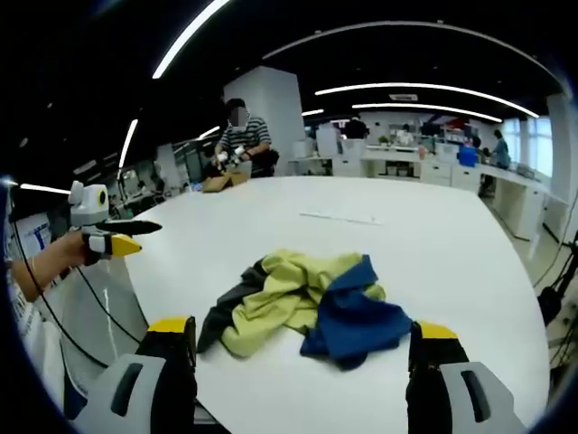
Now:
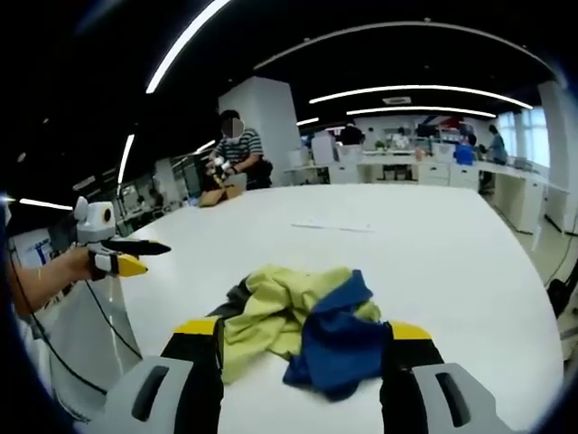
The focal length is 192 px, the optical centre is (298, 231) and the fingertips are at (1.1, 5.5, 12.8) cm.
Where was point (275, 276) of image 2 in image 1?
[291, 258]
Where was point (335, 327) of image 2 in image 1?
[347, 304]
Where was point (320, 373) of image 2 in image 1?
[335, 345]
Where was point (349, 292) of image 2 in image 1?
[359, 274]
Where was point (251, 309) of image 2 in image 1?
[270, 287]
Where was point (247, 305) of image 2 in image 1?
[265, 283]
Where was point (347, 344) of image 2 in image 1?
[358, 319]
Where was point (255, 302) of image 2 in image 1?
[272, 281]
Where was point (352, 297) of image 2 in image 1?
[362, 279]
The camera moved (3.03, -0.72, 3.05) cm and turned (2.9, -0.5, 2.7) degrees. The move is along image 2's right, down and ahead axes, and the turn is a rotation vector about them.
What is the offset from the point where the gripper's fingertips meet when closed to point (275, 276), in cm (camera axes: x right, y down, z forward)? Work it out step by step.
Match in image 1: (291, 258)
Lens distortion: small
Corrected for the turn = (291, 258) rotated by (-2.9, 0.5, -2.7) degrees = (294, 268)
Disparity in x = 294 − 275 = 19 px
Pixels from centre = 294 − 298 = -4 px
Depth = (focal length × move right − pixels from centre × move ahead) / disparity = (192 × 3.03 − (-4) × 3.05) / 19 = (581.76 − (-12.2)) / 19 = 593.96 / 19 = 31.3 cm
Right of the camera ≈ -3.7 cm
Down from the camera ≈ 7.5 cm
Offset = (right, down, depth) − fingertips = (-3.7, 7.5, 31.3) − (1.1, 5.5, 12.8) = (-4.8, 2.0, 18.5) cm
If I closed now, would that point be between the fingertips? no
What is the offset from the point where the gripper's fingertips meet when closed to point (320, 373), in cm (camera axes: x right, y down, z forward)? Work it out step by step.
Match in image 1: (335, 345)
Lens distortion: too large to triangulate
Depth ≈ 16.2 cm
Right of the camera ≈ 2.3 cm
Down from the camera ≈ 15.1 cm
Offset = (right, down, depth) − fingertips = (2.3, 15.1, 16.2) − (1.1, 5.5, 12.8) = (1.2, 9.6, 3.4) cm
If I closed now, would that point be between the fingertips? no
